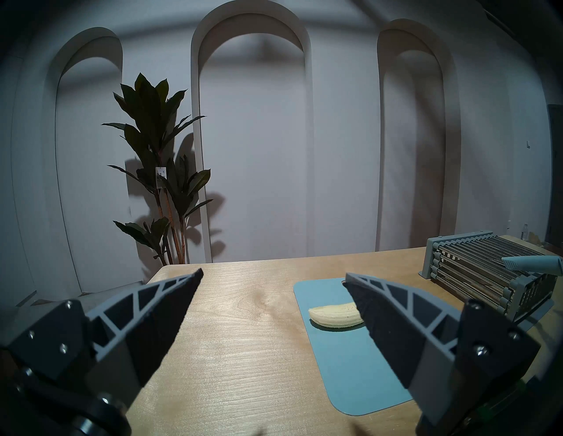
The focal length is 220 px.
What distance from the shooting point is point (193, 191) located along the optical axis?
4.481 feet

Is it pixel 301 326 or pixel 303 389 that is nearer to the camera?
pixel 303 389

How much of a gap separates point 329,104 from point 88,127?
72.03 inches

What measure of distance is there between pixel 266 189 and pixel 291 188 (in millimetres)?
200

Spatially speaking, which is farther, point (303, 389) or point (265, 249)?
point (265, 249)

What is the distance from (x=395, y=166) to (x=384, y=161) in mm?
115

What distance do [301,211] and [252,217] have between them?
39.6cm

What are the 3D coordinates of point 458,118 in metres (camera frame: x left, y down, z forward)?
(-1.520, -0.812, 1.500)

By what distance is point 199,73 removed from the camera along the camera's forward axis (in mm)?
1445

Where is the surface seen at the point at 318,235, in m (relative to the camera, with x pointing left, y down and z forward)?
(-0.315, 0.144, 1.572)

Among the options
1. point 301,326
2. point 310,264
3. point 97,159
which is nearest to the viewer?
point 301,326

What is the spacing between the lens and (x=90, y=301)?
115.9cm

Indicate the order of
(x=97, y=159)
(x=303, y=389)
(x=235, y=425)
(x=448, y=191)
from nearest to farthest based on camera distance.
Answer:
(x=235, y=425) < (x=303, y=389) < (x=97, y=159) < (x=448, y=191)

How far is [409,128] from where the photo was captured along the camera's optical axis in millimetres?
1661

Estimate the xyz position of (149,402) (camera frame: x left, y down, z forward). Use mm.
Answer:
(143, 210, 192)

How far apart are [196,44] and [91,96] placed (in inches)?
36.73

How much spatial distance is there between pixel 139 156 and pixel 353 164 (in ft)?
4.48

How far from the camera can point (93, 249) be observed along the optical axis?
5.327ft

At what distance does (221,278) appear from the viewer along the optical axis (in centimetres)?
47.7

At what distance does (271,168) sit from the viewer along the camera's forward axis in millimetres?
1631

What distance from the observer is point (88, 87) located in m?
1.35

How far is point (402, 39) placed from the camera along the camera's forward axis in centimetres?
150.5

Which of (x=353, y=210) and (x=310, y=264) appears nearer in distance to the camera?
(x=310, y=264)
